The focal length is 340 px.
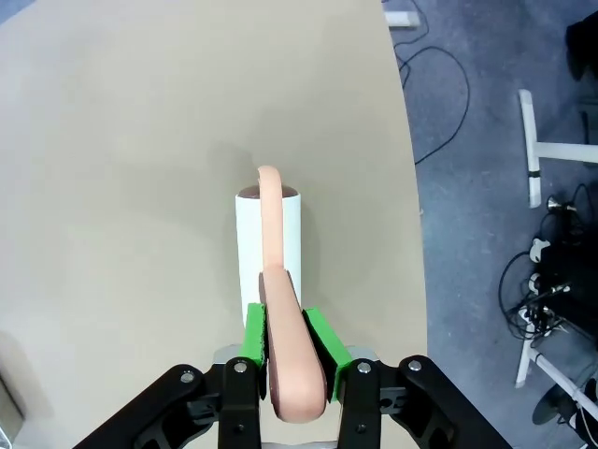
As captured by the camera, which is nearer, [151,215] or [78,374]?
[151,215]

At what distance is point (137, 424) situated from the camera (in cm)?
7.4

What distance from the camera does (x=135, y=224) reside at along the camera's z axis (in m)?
0.267

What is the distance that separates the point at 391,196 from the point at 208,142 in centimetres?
15.4

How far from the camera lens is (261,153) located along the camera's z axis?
26.0cm

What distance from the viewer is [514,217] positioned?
1.155 metres

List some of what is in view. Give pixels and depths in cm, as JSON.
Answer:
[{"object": "table", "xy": [122, 140], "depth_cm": 24.9}, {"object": "handle", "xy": [285, 355], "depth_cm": 11.3}, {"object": "roll", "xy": [245, 238], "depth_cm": 20.7}]

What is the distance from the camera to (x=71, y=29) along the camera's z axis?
21.9 centimetres

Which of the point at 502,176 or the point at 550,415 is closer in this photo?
the point at 502,176

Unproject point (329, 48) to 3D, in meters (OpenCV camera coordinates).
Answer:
(0.023, -0.145, 0.242)

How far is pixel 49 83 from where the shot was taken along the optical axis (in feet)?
0.752

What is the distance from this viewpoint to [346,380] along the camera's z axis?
9.9 centimetres

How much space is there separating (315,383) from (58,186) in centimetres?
28.6

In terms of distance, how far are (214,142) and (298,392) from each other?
20.7cm

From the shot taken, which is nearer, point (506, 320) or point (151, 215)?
point (151, 215)

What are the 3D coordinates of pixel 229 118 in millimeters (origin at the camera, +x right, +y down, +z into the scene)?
(-55, -88, 251)

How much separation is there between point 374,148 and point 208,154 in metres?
0.132

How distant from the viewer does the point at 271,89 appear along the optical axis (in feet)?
0.813
